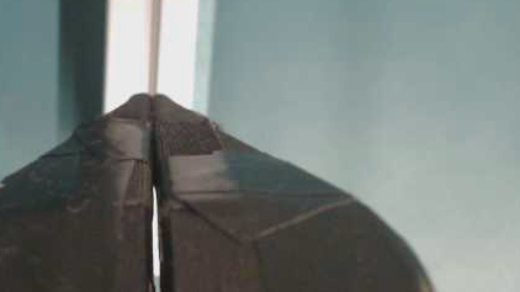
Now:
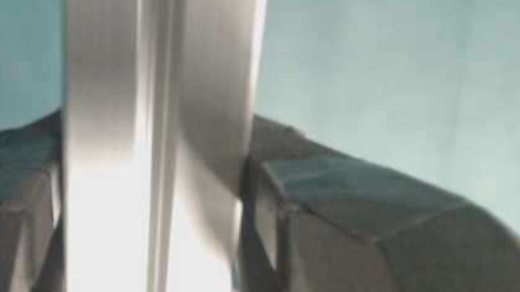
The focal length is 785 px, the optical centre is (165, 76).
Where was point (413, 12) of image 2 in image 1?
[467, 110]
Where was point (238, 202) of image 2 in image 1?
moved
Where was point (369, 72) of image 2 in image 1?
[406, 188]
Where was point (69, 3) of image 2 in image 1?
moved
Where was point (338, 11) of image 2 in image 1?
[367, 105]
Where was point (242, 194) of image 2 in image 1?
moved
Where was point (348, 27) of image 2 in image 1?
[379, 127]
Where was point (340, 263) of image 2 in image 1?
on the gripper
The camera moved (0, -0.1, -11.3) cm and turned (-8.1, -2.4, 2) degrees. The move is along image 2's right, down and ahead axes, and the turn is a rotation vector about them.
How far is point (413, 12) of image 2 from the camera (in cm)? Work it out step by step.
In image 1: (467, 110)
Lens distortion: small
Corrected for the turn = (467, 110) rotated by (8.1, 2.4, -2) degrees = (506, -13)
Shift in x = 506 - 413 = 93 px
Pixels from centre = 506 - 165 = 341 px
Depth = (focal length * move right - pixels from centre * move ahead) / shift = (785 * 0 - 341 * (-11.3)) / 93 = (0 - (-3853.3)) / 93 = 3853.3 / 93 = 41.4 cm
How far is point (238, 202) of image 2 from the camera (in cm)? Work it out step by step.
In image 1: it moved, so can't triangulate
Estimated depth: about 12.1 cm
